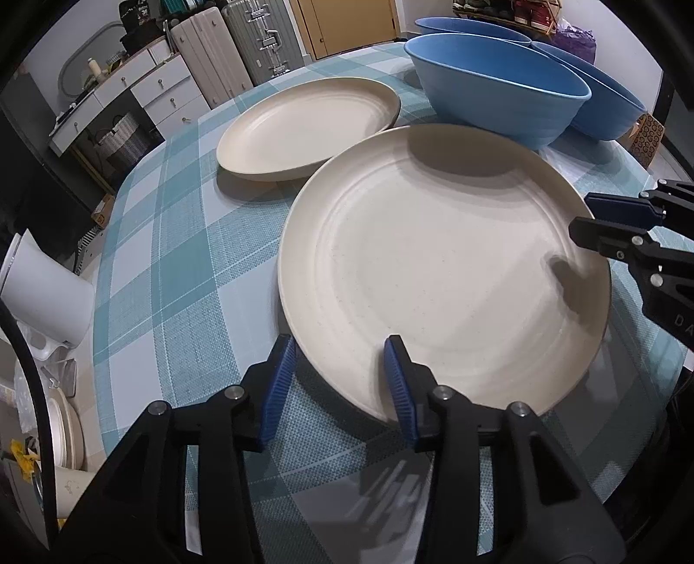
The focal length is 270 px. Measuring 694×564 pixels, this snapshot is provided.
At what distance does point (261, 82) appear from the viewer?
1.513 metres

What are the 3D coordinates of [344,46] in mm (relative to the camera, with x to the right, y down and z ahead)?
(47, -2311, 2003)

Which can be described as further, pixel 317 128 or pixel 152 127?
pixel 152 127

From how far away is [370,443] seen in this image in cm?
13.2

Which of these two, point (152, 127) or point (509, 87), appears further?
point (152, 127)

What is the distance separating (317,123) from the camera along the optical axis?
29.7 centimetres

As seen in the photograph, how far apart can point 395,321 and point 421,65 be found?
0.689 ft

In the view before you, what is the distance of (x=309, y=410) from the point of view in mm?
149

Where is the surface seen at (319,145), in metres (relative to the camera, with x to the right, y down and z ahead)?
(-0.022, -0.141, 0.272)

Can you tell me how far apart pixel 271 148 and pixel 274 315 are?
21.1 centimetres

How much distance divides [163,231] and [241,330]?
0.638 feet

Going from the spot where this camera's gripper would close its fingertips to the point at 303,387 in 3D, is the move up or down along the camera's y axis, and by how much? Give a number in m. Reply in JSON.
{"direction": "down", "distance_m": 0.039}

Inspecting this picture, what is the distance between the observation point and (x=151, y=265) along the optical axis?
0.251 m

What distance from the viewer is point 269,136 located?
0.306 metres

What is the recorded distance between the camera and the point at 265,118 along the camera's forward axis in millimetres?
328

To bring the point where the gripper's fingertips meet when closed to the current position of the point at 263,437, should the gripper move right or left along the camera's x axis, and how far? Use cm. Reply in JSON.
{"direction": "left", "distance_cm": 2.3}

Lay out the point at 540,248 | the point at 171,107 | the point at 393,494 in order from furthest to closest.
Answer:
the point at 171,107 > the point at 540,248 > the point at 393,494

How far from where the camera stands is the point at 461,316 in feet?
0.489

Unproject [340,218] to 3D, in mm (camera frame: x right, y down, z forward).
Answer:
(0, -40, 196)

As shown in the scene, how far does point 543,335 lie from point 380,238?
0.434 ft

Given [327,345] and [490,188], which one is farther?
[490,188]

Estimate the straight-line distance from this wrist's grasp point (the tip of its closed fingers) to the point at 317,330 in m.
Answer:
0.023

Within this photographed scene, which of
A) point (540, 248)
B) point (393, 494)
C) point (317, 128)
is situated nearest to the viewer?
point (393, 494)

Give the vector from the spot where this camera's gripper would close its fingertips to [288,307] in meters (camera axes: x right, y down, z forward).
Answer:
(-0.029, -0.015, 0.016)

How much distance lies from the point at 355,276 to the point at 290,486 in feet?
0.485

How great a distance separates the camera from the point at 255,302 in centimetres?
19.7

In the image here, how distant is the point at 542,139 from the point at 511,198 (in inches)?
2.86
